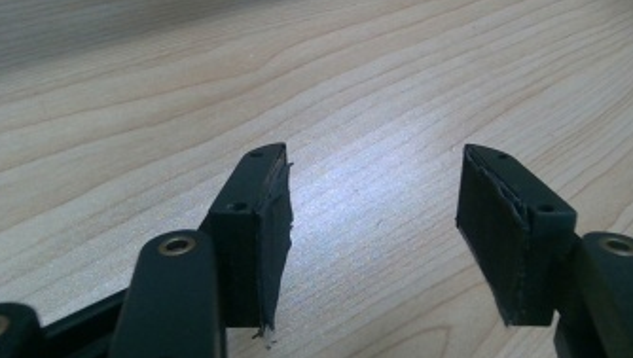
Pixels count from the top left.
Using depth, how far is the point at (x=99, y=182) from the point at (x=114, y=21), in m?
0.072 m
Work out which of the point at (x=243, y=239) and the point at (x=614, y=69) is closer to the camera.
The point at (x=243, y=239)
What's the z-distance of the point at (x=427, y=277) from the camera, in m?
0.139 m
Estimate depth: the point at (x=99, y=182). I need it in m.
0.136 m
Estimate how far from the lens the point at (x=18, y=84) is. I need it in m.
0.147 m
